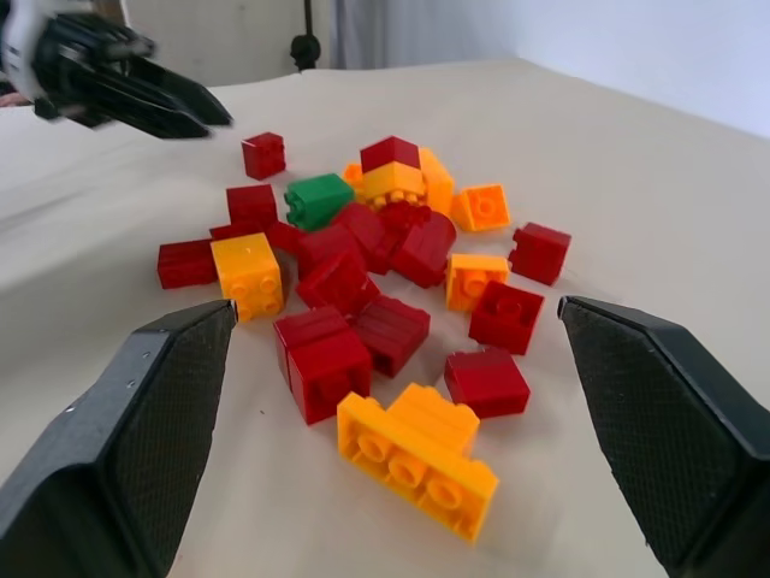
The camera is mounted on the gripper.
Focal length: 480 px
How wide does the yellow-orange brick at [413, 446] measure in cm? 4.0cm
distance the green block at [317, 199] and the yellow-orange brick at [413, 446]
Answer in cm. 19.1cm
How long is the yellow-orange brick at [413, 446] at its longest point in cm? 6.1cm
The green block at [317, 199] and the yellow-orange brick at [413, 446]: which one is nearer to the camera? the yellow-orange brick
